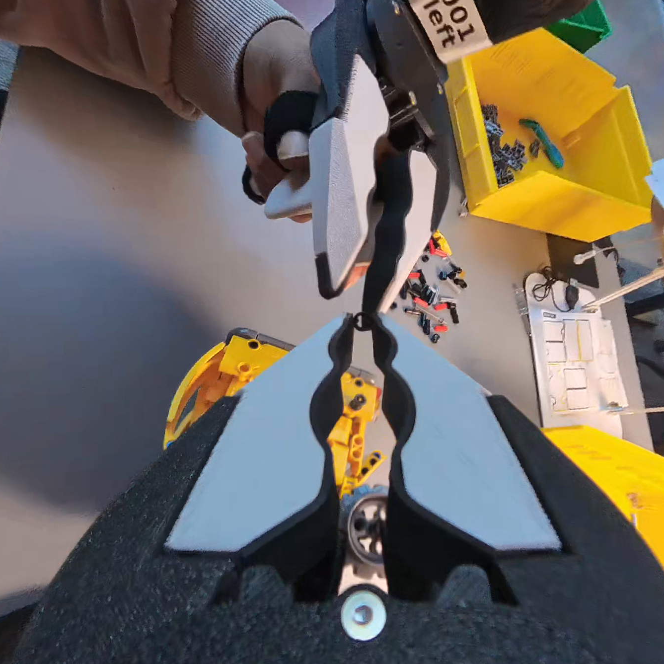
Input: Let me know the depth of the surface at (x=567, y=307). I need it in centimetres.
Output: 52.0 cm.
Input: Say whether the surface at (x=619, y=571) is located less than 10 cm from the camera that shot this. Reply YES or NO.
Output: YES.
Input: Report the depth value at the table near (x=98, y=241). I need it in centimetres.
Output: 29.4 cm.
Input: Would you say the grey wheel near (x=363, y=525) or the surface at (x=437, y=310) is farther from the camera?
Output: The surface at (x=437, y=310).
